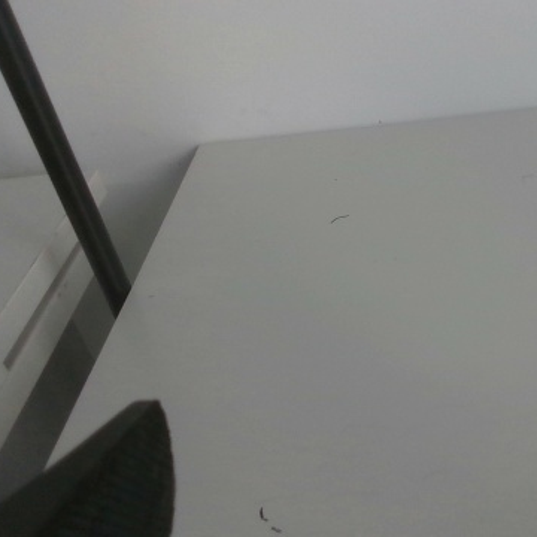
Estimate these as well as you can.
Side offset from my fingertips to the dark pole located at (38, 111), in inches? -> 7.6 inches to the left
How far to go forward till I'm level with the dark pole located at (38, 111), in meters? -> 0.307 meters
